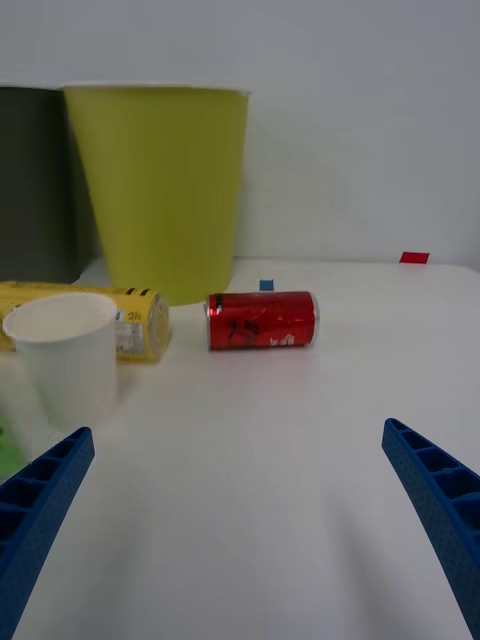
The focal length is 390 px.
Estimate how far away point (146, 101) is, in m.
0.350
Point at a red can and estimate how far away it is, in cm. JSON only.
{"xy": [282, 318], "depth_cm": 36.3}
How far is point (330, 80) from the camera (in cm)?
50.5
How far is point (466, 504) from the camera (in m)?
0.100
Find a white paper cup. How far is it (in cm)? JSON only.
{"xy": [70, 352], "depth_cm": 24.2}
